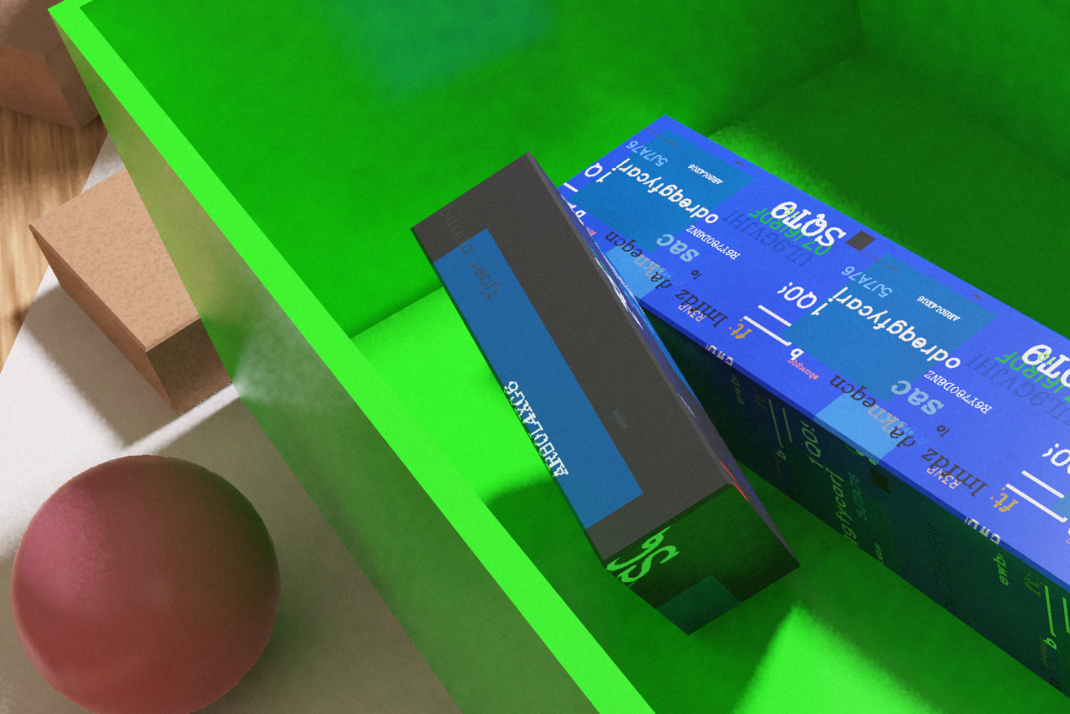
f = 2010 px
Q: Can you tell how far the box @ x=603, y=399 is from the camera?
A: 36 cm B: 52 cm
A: A
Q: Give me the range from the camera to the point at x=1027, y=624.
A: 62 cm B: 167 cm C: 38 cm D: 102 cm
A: C
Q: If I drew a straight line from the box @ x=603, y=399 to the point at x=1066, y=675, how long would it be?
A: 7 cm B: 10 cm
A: B
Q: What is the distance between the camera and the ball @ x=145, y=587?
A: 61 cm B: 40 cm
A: B
